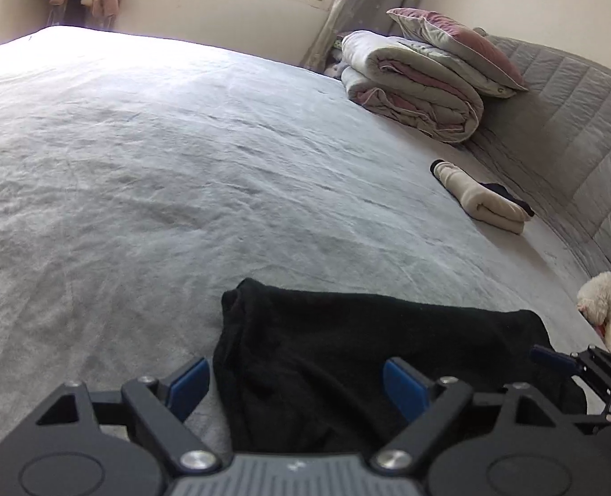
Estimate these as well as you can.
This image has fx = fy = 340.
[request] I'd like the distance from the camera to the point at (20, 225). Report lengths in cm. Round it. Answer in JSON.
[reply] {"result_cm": 19}
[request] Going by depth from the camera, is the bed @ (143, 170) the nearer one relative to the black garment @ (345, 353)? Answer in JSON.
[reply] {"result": false}
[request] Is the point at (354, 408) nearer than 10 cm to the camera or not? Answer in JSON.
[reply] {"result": false}
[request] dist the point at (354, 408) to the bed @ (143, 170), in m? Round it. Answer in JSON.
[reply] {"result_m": 0.29}
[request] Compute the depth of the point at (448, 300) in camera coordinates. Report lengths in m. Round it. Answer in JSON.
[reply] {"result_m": 0.32}
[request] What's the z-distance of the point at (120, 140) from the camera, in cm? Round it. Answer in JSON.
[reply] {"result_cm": 35}
